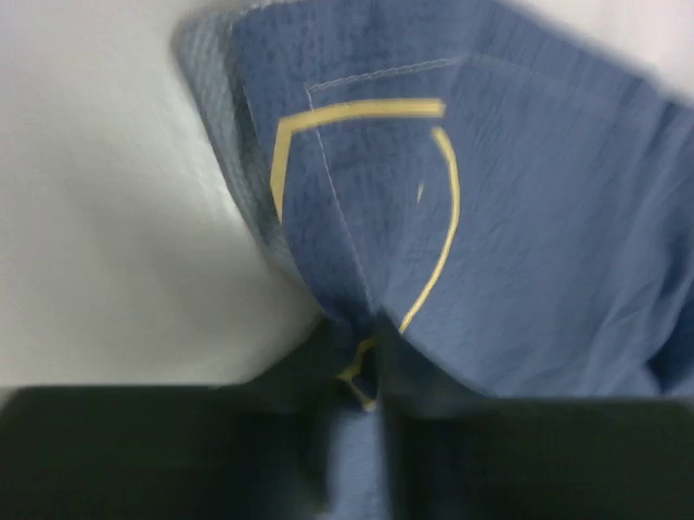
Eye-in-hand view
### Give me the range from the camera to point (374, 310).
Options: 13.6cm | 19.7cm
13.6cm

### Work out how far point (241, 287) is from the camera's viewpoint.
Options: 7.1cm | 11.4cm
11.4cm

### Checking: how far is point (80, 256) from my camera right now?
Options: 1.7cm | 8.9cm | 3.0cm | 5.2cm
8.9cm

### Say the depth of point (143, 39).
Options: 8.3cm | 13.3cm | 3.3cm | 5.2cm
8.3cm

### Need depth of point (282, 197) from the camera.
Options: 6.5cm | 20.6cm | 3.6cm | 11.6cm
11.6cm

